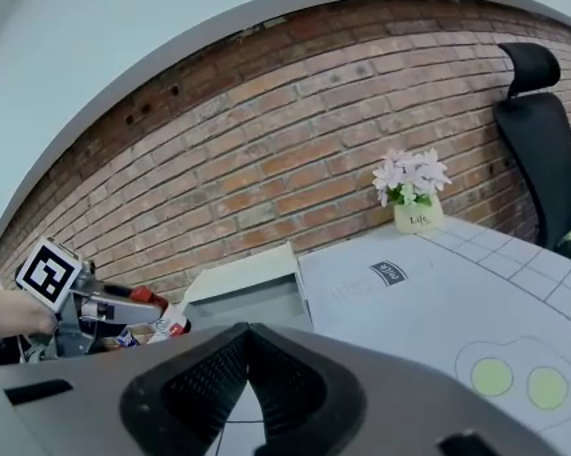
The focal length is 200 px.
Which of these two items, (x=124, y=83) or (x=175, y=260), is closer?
(x=124, y=83)

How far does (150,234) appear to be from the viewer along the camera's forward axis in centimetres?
59.4

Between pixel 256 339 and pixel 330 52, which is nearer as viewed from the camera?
pixel 256 339

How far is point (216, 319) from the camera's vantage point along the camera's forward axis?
0.39 m

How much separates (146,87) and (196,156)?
0.32 metres

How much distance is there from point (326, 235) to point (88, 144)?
36.38 inches

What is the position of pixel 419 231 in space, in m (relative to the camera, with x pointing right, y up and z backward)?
(0.329, -0.008, -0.466)

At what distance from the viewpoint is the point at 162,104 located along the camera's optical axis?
49.8 cm

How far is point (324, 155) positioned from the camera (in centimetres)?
54.8

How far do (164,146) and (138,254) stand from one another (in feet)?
1.33

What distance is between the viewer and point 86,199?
0.56 metres

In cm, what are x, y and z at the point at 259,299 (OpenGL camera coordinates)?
(-5.1, -14.8, -40.0)

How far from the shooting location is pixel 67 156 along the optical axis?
51.2 cm

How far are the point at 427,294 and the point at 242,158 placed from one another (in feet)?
1.72

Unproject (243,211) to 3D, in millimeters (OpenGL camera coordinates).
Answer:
(-122, 49, -580)

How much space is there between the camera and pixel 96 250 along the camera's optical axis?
60.9cm

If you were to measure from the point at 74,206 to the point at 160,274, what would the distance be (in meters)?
0.51

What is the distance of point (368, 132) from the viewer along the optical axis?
535 mm

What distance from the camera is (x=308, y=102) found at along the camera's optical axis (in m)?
0.52

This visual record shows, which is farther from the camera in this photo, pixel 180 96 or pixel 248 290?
pixel 180 96

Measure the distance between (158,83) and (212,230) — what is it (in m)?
0.52
